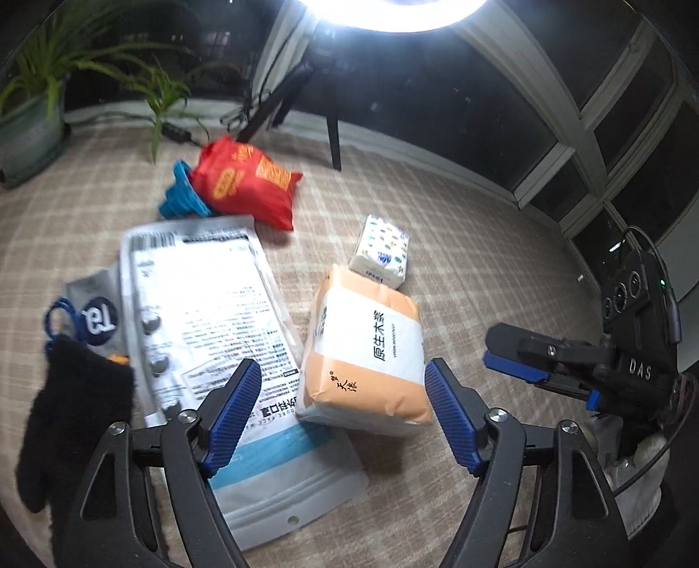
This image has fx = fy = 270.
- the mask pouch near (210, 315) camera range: 163 mm.
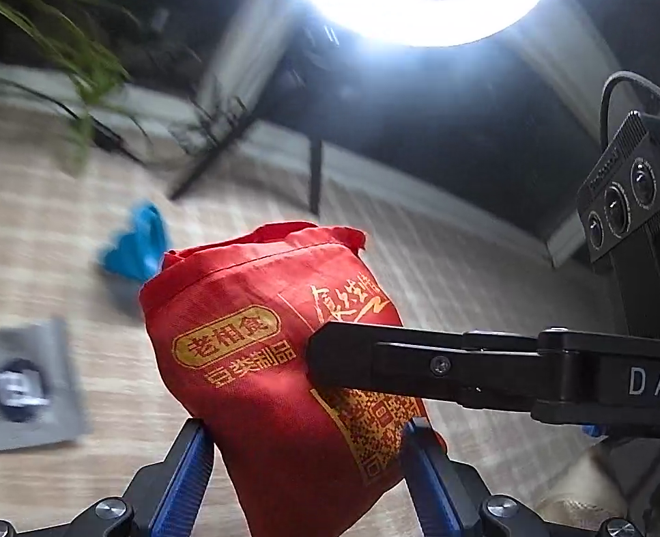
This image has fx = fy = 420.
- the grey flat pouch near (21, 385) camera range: 177 mm.
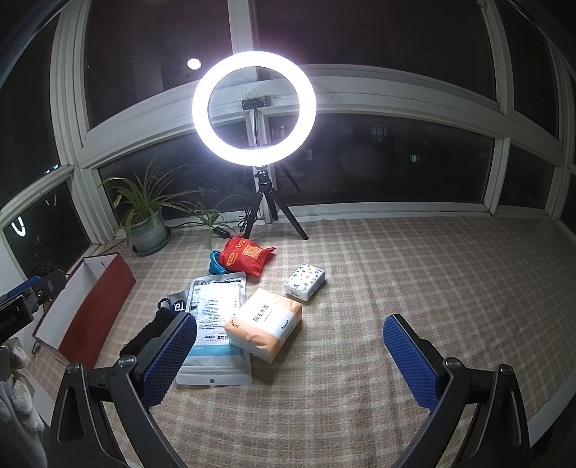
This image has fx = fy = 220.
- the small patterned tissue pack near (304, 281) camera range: 420 mm.
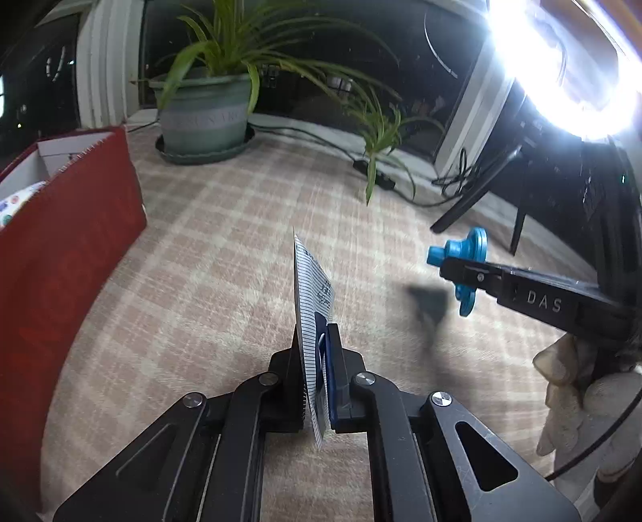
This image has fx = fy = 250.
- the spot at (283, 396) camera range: 71 mm.
